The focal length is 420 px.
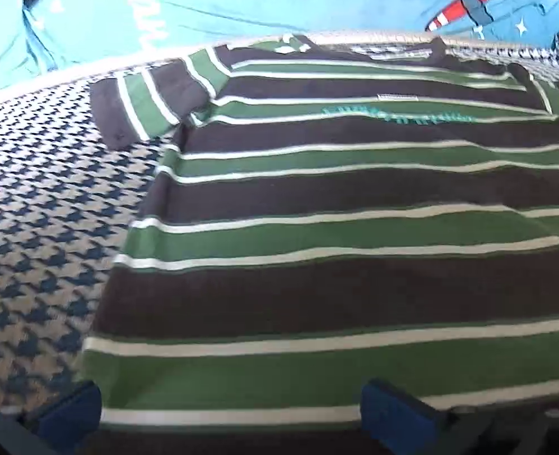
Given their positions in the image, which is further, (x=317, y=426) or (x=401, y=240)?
(x=401, y=240)

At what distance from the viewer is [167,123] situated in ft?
1.140

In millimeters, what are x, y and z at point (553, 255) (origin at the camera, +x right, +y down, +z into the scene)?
(159, 10, 203)

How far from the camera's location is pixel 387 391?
0.392 feet

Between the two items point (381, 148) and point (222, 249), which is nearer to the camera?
point (222, 249)

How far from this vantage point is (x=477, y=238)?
0.216 m

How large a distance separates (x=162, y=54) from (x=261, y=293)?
1.409 ft

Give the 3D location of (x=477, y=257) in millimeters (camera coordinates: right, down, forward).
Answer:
(106, 13, 205)

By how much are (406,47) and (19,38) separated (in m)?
0.520

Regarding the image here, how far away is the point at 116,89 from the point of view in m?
0.410

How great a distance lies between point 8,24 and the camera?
1.459 ft

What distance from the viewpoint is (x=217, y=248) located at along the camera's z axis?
219mm

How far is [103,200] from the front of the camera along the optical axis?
275 mm

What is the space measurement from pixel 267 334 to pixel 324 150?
0.163 m

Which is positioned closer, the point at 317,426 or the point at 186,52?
the point at 317,426

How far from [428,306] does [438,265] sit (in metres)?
0.029

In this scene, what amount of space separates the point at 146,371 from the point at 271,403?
0.053 metres

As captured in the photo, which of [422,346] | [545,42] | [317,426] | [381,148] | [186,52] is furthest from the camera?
[545,42]

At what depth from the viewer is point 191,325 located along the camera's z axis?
0.581ft

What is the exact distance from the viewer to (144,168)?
0.304 meters

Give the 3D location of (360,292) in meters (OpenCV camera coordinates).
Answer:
(0.038, 0.029, 0.190)

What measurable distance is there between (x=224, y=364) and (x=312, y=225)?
0.097 metres

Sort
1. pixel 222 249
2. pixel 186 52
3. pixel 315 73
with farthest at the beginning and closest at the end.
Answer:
1. pixel 186 52
2. pixel 315 73
3. pixel 222 249
